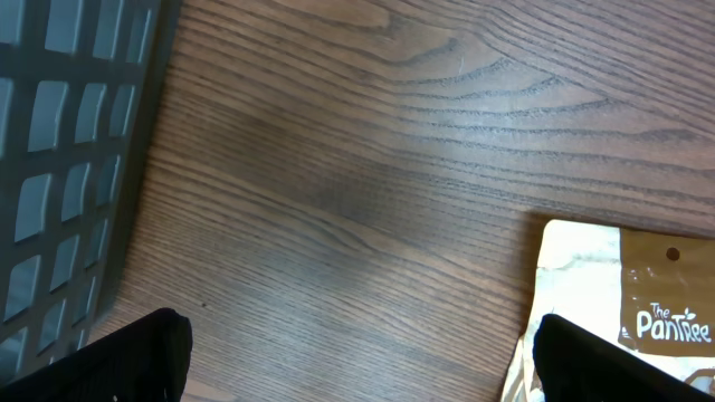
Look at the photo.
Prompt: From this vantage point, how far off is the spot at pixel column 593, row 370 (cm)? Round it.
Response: 7 centimeters

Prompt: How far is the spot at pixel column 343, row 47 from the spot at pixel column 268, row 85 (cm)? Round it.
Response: 5 centimeters

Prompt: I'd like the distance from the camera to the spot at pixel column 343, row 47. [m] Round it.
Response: 0.21 meters

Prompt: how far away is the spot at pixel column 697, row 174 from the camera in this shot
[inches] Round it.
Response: 8 inches

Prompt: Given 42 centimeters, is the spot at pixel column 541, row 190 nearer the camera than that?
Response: Yes

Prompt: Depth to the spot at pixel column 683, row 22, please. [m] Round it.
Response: 0.20 meters

